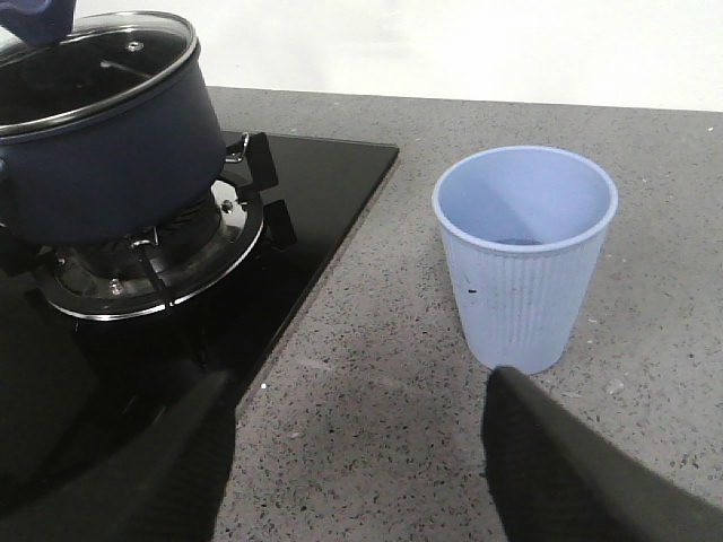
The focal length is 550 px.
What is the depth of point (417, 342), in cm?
34.2
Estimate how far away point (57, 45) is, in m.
0.356
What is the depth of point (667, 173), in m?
0.426
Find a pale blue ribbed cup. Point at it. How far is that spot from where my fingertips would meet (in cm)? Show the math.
Where the fingertips would meet: pixel (369, 409), depth ~ 11.7 cm
Pale blue ribbed cup: pixel (525, 213), depth ~ 30.6 cm
Forward = object depth - fingertip depth = 30.6 - 11.7 = 18.9 cm
Right of the fingertips ~ 8.8 cm
Down from the fingertips ~ -5.7 cm
Straight-line distance = sqrt(forward**2 + right**2 + down**2) = sqrt(18.9**2 + 8.8**2 + (-5.7)**2) = 21.6 cm
